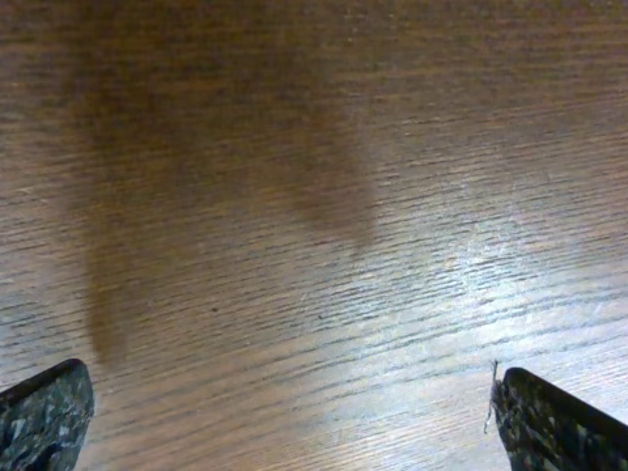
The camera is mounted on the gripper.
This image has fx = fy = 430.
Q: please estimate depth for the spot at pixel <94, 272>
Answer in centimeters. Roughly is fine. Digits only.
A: 9
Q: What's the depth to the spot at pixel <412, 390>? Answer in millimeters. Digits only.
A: 143
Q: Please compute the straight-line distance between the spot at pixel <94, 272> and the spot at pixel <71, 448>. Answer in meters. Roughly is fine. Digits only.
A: 0.04
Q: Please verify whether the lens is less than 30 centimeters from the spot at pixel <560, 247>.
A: Yep
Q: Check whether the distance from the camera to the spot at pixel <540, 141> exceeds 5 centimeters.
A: Yep
